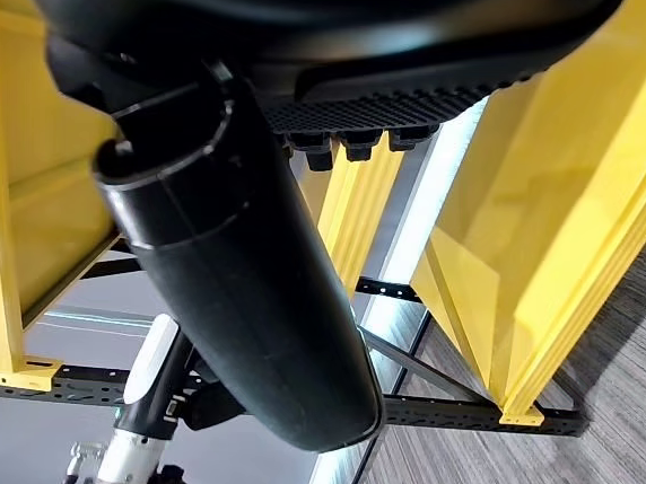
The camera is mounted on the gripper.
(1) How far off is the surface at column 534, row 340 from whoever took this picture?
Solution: 0.55 m.
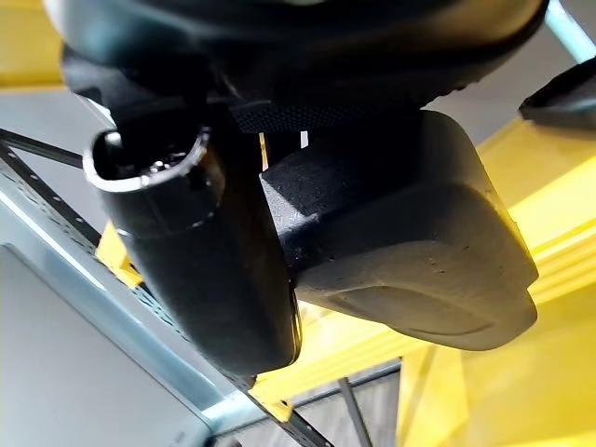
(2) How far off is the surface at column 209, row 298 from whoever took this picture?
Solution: 0.07 m.
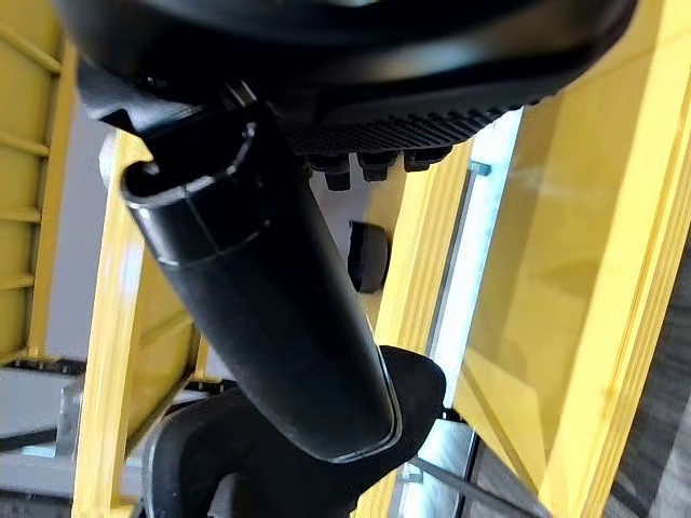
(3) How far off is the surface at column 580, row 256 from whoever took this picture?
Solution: 0.65 m.
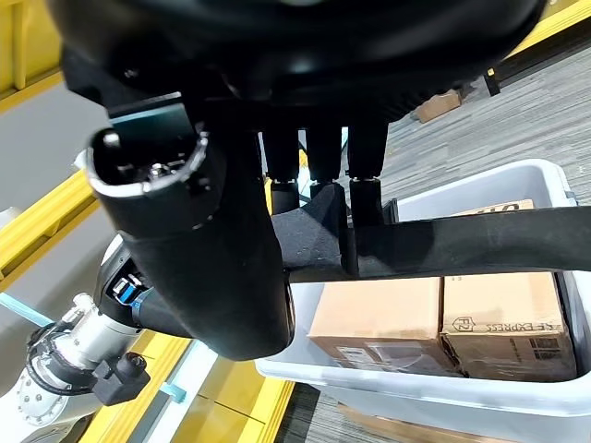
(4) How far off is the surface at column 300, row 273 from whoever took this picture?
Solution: 0.09 m.
